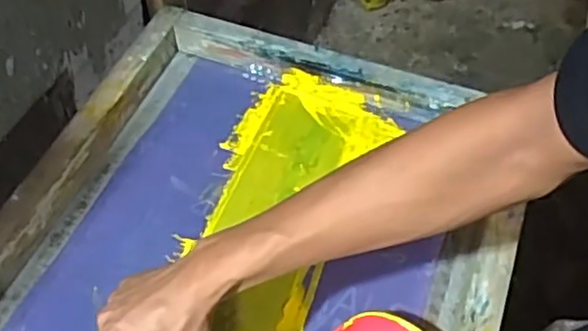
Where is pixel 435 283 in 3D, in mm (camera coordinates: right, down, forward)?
(154, 129, 724)

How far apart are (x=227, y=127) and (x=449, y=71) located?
6.212ft

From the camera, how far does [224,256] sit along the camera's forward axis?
47.8 centimetres

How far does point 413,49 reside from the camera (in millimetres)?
2617

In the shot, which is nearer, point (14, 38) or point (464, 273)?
point (464, 273)

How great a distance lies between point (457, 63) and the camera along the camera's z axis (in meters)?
2.648

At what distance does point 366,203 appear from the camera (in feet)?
1.488

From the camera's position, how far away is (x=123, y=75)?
0.831 metres

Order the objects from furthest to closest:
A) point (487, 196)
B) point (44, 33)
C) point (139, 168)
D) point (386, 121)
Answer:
1. point (44, 33)
2. point (386, 121)
3. point (139, 168)
4. point (487, 196)

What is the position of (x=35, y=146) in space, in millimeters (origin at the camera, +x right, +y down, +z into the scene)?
(-432, -33, 1078)

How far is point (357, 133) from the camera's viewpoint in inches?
33.90

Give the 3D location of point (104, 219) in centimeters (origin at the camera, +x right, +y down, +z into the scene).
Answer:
(-21.7, 6.2, 73.9)

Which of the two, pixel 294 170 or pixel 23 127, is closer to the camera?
pixel 294 170

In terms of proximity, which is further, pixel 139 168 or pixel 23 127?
pixel 23 127

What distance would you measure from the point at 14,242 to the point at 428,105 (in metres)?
0.529

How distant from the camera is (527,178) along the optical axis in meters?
0.435

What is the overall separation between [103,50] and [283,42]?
0.465 metres

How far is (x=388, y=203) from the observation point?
451 mm

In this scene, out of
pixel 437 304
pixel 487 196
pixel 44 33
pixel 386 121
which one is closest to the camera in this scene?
pixel 487 196

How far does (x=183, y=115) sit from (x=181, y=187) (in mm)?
117

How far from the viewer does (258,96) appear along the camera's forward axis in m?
0.891

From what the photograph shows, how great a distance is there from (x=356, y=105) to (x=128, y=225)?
1.121 ft

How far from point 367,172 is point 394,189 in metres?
0.023
